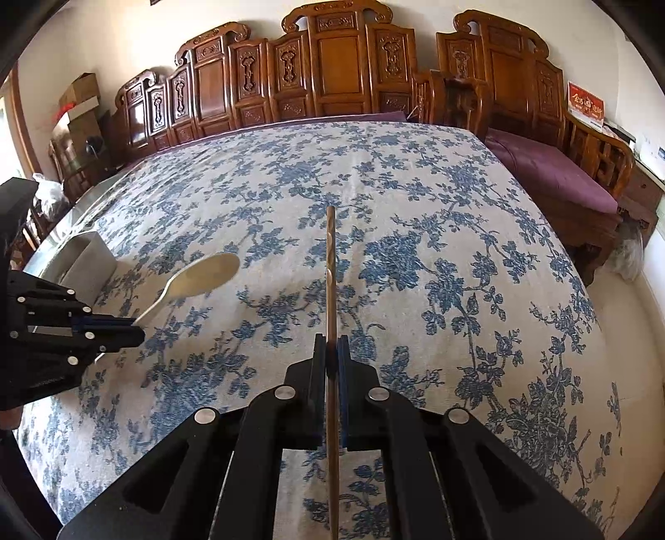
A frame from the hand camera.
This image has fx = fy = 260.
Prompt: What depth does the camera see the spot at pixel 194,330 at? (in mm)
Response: Its depth is about 172 millimeters.

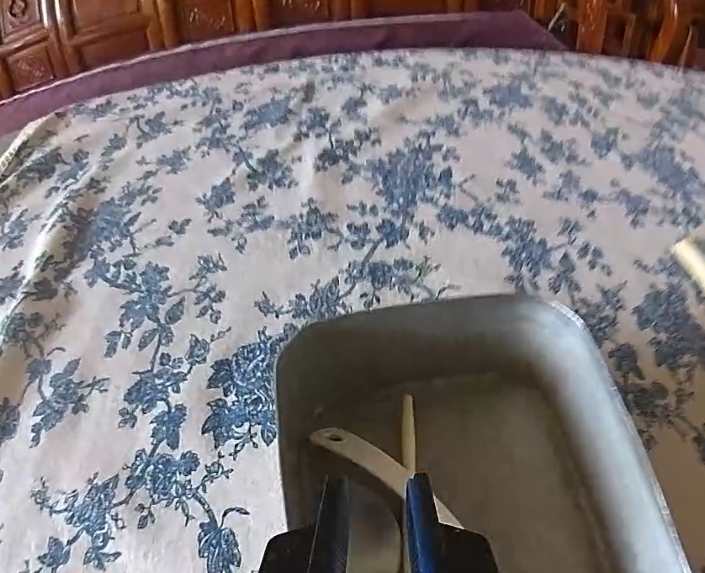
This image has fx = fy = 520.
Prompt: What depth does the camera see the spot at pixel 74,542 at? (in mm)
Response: Its depth is about 189 millimeters.

